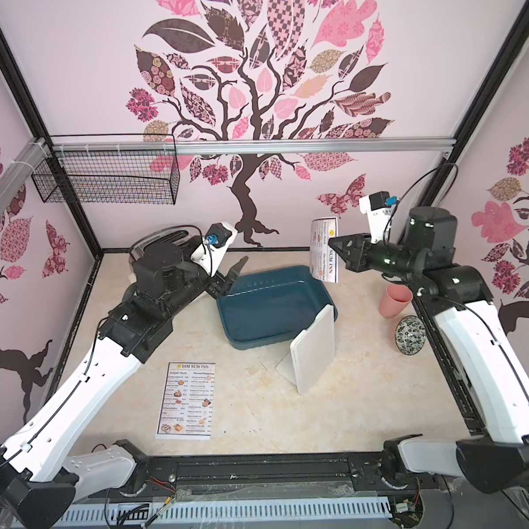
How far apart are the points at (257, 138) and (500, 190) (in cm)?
65.5
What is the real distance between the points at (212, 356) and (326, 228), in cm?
50.2
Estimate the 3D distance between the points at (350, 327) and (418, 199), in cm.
52.7
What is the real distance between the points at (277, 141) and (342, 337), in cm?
63.1
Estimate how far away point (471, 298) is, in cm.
47.0
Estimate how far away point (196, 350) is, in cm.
96.0
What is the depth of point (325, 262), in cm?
69.8
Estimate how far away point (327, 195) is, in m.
1.125
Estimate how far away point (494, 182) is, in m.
0.833
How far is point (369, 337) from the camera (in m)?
0.997
